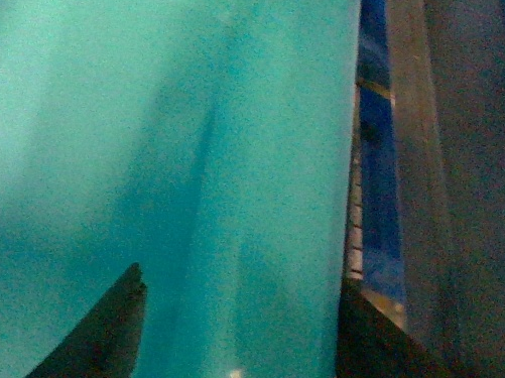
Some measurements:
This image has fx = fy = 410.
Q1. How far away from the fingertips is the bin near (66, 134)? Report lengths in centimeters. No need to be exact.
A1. approx. 9 centimeters

